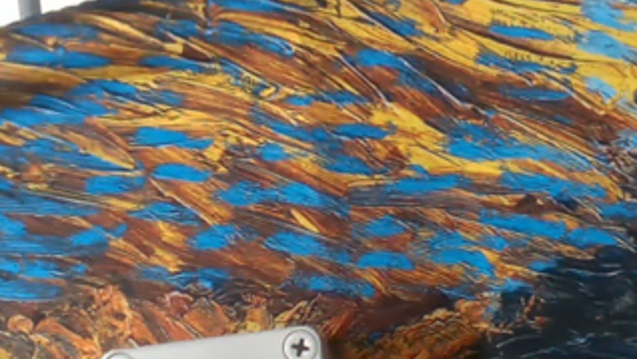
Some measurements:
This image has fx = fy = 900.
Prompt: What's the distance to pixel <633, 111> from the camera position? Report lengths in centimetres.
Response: Maybe 38.9 centimetres.

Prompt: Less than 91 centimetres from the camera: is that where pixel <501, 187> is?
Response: yes

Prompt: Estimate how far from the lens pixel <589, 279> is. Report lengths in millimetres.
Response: I'd estimate 377 millimetres.

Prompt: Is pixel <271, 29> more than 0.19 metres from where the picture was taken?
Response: yes

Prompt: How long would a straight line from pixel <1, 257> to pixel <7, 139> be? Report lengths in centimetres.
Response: About 5.1 centimetres.

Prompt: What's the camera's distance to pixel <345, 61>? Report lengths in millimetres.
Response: That's 400 millimetres.

